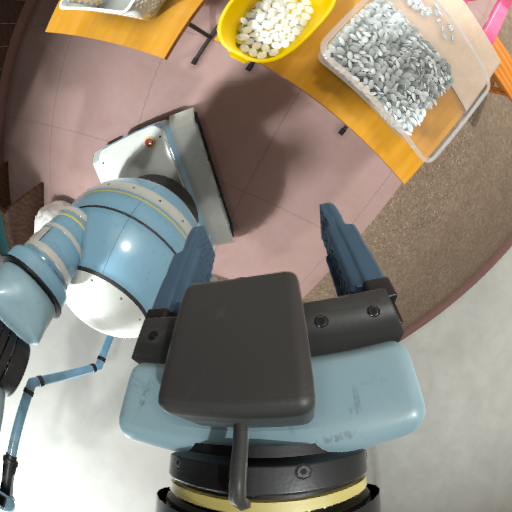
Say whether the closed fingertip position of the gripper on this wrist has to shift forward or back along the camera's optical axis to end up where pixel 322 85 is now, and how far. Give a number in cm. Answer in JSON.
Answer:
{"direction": "forward", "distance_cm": 19.3}

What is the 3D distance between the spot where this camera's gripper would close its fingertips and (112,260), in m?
0.433

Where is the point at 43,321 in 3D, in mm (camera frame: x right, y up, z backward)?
(-404, -124, -274)

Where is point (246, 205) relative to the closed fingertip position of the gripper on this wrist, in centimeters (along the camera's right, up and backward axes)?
(-5.3, 23.6, -94.9)

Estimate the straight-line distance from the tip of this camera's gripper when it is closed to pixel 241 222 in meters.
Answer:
1.030

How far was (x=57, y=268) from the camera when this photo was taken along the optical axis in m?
0.332

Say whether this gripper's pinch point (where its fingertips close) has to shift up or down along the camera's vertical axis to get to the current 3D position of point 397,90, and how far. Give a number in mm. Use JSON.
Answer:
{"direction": "up", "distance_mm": 331}

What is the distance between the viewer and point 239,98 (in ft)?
2.533

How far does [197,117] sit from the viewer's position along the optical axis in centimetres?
80.9

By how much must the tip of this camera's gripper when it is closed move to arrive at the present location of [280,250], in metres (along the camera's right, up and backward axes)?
(0.136, 0.014, -1.132)

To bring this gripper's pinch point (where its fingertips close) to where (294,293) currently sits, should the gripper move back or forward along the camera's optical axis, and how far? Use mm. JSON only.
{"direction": "back", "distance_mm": 107}

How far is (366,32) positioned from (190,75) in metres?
0.745

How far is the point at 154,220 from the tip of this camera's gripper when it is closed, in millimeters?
440

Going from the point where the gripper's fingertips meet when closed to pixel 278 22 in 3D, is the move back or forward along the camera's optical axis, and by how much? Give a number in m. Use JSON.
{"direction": "forward", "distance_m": 0.101}

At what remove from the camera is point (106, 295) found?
43.7cm

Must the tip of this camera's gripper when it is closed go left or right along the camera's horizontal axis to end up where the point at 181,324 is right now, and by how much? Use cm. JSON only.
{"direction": "left", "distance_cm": 2.3}

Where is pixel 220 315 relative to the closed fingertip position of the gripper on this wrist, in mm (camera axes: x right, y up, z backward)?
(-14, -32, 108)

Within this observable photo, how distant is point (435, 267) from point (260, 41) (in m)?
1.857

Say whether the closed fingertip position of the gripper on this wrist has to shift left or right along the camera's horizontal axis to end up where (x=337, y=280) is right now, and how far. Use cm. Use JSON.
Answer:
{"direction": "right", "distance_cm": 4.0}

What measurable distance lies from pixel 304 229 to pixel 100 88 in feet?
4.299
